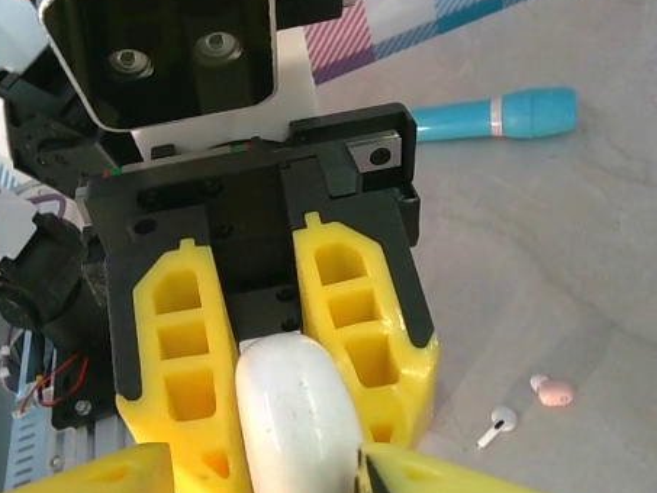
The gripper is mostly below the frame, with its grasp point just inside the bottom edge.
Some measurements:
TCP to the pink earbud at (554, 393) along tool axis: 23.1 centimetres
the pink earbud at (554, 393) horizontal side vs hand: right
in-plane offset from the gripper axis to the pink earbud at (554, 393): right: 19.6 centimetres / down: 17.4 centimetres
